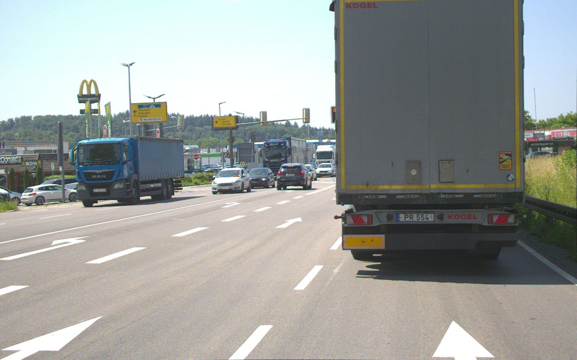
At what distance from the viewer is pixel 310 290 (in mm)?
12822

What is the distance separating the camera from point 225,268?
15.5m

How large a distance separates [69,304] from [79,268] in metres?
4.04

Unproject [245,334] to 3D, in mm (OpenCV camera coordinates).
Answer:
(-378, 1428, 9370)

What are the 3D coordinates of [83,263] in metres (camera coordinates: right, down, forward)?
(-3.25, 1.38, 16.45)

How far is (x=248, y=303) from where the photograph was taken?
38.1 feet

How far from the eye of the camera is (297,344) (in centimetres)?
884

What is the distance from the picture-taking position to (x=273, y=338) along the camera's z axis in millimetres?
9218

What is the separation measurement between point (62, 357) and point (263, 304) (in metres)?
3.63

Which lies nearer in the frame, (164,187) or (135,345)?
(135,345)

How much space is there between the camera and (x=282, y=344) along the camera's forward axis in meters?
8.87

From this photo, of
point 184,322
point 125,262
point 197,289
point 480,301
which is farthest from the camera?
point 125,262

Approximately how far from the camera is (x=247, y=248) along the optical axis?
62.6 feet

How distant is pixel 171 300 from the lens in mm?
11920

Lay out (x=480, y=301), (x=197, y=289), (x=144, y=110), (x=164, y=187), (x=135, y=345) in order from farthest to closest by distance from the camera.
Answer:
(x=144, y=110)
(x=164, y=187)
(x=197, y=289)
(x=480, y=301)
(x=135, y=345)

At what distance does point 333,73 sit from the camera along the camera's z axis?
44.7 feet

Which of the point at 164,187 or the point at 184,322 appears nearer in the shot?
the point at 184,322

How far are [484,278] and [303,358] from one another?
6.29m

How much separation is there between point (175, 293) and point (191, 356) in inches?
169

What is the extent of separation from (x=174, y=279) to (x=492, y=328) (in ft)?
18.7

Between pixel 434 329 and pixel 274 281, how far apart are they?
448 centimetres

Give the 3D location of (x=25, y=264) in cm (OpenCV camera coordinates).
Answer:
(-411, 138, 1620)
